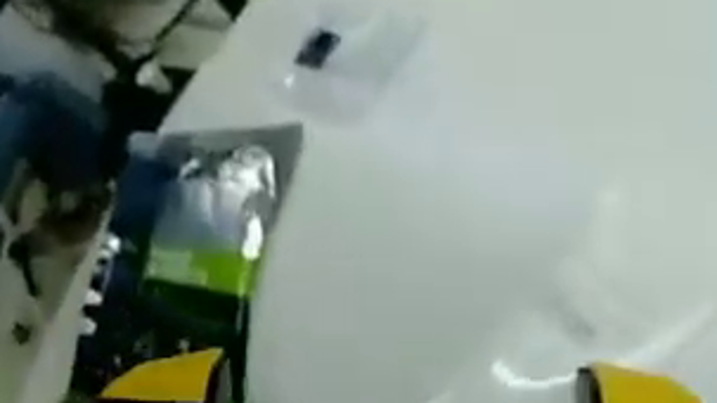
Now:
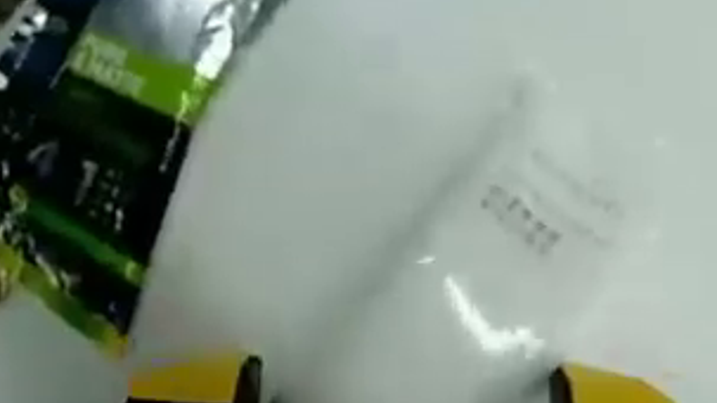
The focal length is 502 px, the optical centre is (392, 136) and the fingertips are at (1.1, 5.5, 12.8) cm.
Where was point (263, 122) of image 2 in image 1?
[307, 279]
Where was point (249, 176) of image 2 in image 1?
[302, 320]
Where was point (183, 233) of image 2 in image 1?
[264, 374]
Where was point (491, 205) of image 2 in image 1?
[526, 299]
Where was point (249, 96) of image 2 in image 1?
[287, 262]
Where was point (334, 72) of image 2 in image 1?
[344, 224]
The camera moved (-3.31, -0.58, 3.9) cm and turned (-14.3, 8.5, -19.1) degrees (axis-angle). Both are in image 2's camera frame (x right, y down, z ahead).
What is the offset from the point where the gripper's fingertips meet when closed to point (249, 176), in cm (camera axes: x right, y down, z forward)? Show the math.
Same point in image 1: (302, 320)
Lens distortion: too large to triangulate
Depth by eye: about 14.6 cm
Right of the camera = (x - centre x) * depth / focal length = (249 - 392) * 14.6 / 502 = -4.2 cm
Down from the camera = (y - centre y) * depth / focal length = (176 - 136) * 14.6 / 502 = 1.2 cm
Offset = (right, down, depth) - fingertips = (-4.2, 1.2, 14.6) - (1.1, 5.5, 12.8) = (-5.3, -4.3, 1.8) cm
Is that point where the fingertips would close? no
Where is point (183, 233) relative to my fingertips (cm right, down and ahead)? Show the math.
Same point in image 1: (264, 374)
Lens distortion: too large to triangulate
Depth by eye: about 14.1 cm
Right of the camera: about -6.3 cm
Down from the camera: about 2.9 cm
Offset = (right, down, depth) - fingertips = (-6.3, 2.9, 14.1) - (1.1, 5.5, 12.8) = (-7.4, -2.6, 1.3) cm
Is that point where the fingertips would close? no
